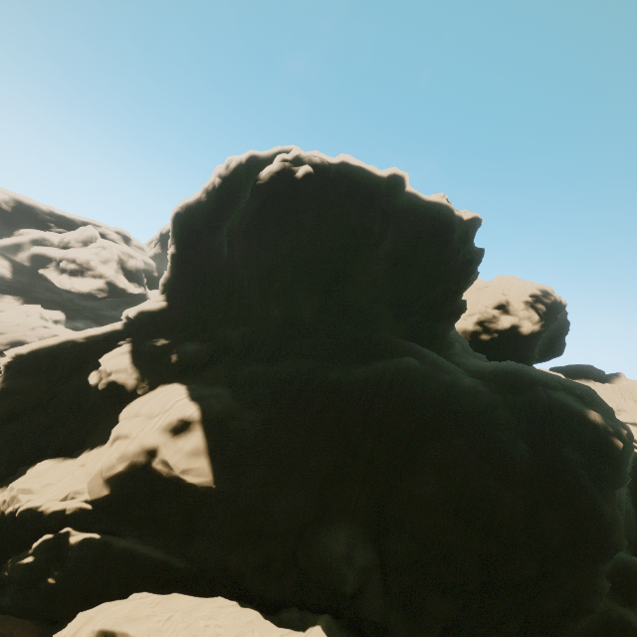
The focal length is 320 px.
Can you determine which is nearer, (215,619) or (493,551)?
(215,619)

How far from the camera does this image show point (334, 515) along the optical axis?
22.8 m

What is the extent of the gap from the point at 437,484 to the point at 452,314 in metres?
20.1

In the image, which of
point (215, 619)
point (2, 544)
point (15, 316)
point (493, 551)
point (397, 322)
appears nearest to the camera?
point (215, 619)

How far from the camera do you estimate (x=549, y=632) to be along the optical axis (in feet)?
63.3

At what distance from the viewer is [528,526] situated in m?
19.4

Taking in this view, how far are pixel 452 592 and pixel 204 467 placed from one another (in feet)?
56.1

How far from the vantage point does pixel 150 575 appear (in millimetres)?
20016

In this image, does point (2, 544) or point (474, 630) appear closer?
point (474, 630)

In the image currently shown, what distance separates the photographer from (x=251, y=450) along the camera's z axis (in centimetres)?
2334

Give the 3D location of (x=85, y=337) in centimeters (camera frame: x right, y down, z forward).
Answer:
(-2126, 177, 2902)

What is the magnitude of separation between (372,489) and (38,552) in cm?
2113

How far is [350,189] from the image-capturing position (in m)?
30.9

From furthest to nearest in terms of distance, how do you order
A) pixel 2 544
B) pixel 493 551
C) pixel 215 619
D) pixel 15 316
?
pixel 15 316 → pixel 2 544 → pixel 493 551 → pixel 215 619

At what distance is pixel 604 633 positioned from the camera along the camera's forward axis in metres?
22.0

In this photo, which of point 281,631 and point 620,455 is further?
point 620,455

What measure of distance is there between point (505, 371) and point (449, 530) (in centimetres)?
1548

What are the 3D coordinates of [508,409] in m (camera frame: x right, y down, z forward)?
(14.99, 7.20, 25.17)

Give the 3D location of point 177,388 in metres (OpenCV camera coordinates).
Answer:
(-11.61, 5.79, 26.27)

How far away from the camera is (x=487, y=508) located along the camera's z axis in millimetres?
19906

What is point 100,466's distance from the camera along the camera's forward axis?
2147cm

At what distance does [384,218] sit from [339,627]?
3248cm

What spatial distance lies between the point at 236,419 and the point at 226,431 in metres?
1.27
